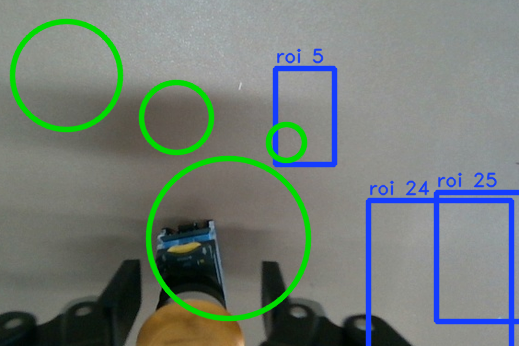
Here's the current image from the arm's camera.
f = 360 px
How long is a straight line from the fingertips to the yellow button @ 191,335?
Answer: approx. 4.5 cm
